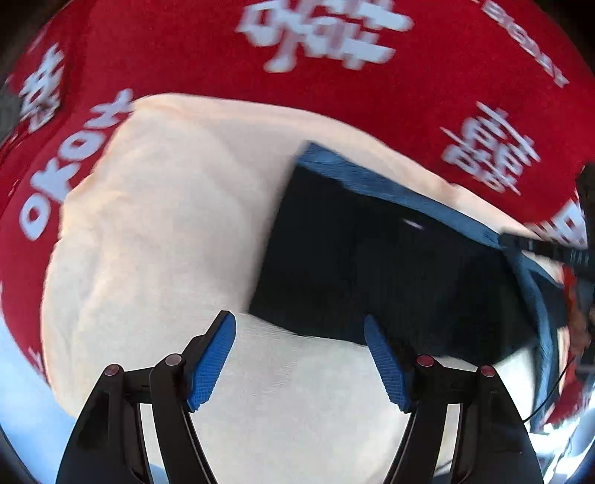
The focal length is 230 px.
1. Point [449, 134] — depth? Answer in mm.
It's roughly 262 millimeters from the lens.
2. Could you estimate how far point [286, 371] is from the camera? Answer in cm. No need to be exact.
Estimated at 17 centimeters.
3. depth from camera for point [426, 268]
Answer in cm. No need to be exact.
About 22 centimeters from the camera.
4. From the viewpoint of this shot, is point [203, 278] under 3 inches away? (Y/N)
N
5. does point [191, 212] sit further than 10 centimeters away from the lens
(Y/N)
Y
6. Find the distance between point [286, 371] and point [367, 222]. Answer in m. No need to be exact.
Straight line: 0.15 meters.
